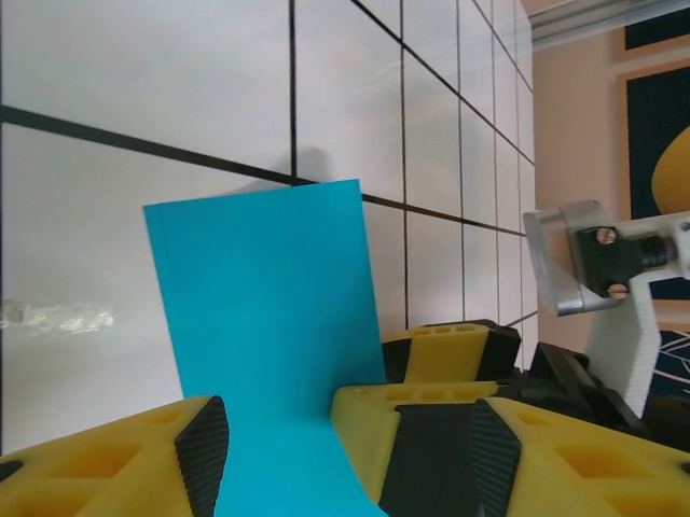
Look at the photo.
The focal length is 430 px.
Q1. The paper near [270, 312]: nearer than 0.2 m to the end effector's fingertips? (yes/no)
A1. Yes.

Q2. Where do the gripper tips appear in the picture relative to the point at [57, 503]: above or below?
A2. Above.

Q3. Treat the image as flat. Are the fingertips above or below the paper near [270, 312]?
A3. Below.

